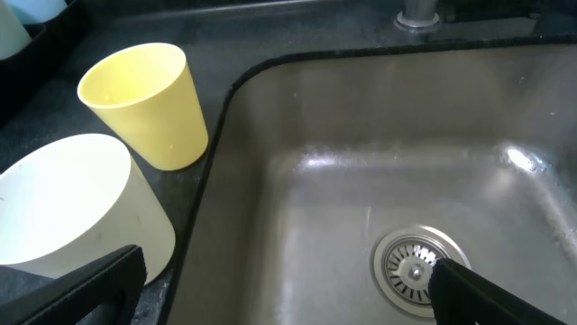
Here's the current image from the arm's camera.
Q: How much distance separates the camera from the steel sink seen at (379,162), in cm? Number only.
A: 46.4
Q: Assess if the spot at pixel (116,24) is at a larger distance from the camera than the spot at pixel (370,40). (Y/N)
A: Y
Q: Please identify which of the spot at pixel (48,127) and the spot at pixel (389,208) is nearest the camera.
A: spot at pixel (48,127)
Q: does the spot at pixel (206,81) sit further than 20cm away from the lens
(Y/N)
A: Y
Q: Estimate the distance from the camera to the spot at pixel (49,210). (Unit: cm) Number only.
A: 14.2
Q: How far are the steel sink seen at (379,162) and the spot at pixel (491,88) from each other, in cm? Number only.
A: 17.5
